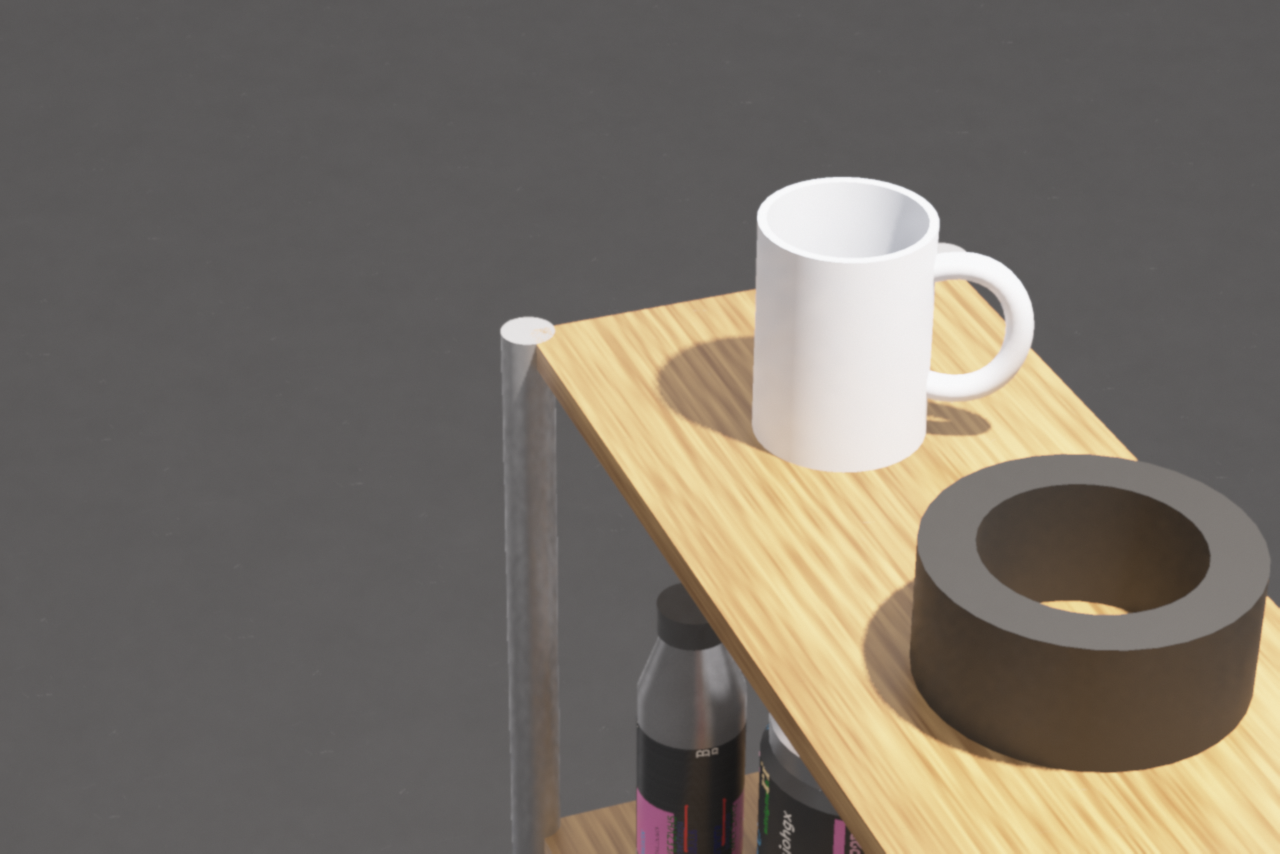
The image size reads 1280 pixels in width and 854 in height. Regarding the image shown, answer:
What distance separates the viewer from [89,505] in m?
2.48

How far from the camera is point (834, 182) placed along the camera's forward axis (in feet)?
3.71

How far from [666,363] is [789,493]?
0.10 meters

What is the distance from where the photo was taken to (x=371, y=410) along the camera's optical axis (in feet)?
8.57

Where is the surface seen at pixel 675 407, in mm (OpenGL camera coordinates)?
(13, 7, -1164)

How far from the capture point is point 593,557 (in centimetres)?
242.5

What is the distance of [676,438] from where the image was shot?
3.756 feet

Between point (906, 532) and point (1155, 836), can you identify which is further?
point (906, 532)

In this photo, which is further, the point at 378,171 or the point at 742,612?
the point at 378,171

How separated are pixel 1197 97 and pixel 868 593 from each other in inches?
85.61

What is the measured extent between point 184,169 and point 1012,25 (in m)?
0.91

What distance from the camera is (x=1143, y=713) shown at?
964 mm

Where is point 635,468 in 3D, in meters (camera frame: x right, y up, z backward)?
(-0.002, -0.015, -1.127)

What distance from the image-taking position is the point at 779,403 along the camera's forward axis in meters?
1.12

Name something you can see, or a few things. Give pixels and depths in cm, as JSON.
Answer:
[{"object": "mug", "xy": [860, 324], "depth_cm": 109.3}]

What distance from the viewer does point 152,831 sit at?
7.004 feet

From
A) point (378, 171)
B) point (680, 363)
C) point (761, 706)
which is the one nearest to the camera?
point (680, 363)

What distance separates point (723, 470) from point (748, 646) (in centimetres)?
11.0
